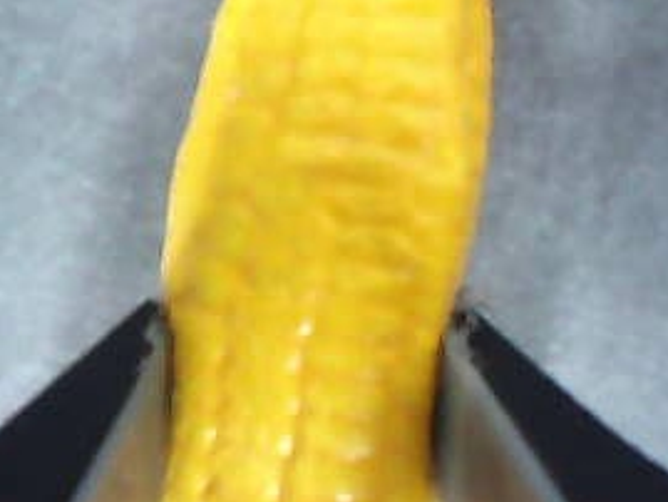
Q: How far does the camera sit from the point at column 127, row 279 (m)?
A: 0.16
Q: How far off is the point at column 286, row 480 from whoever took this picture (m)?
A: 0.12
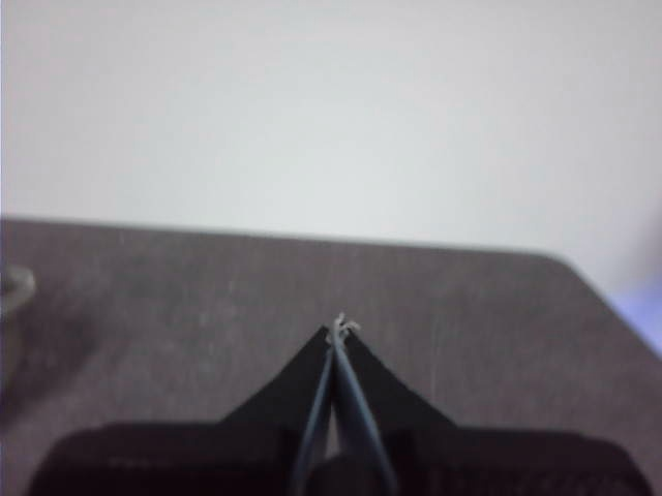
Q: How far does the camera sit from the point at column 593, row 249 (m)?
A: 0.81
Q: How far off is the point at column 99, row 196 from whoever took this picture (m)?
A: 0.78
